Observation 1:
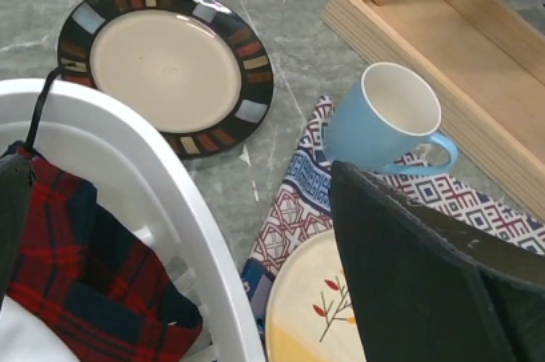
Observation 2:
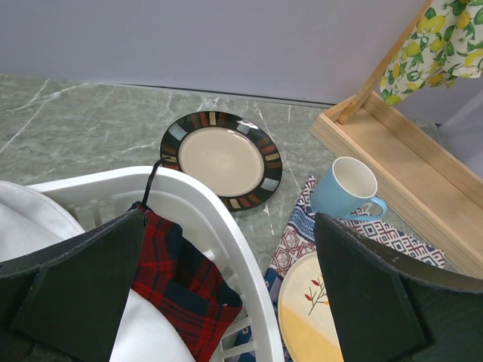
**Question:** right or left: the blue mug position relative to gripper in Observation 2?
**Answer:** right

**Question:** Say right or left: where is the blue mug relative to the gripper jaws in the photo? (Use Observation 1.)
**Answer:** right

